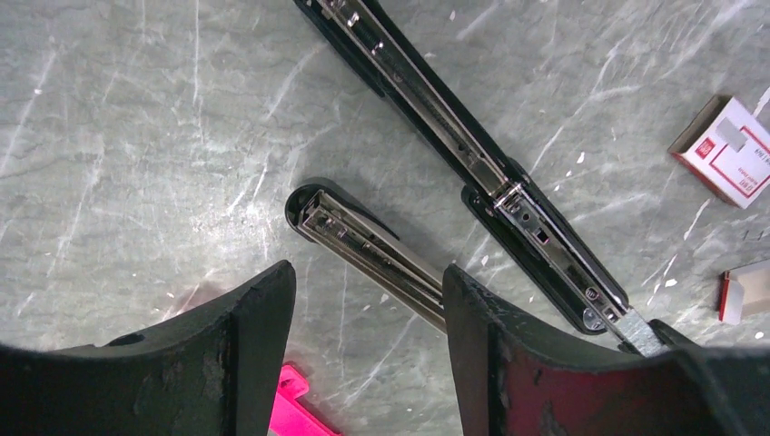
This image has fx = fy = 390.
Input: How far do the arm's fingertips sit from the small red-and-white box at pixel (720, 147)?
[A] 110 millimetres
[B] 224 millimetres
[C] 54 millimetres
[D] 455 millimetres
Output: [B] 224 millimetres
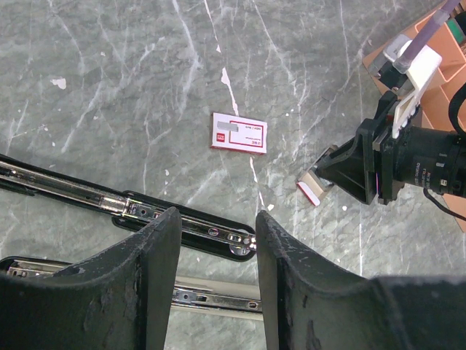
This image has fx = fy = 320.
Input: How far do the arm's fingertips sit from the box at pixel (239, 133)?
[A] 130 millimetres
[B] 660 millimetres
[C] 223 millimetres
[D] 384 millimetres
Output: [C] 223 millimetres
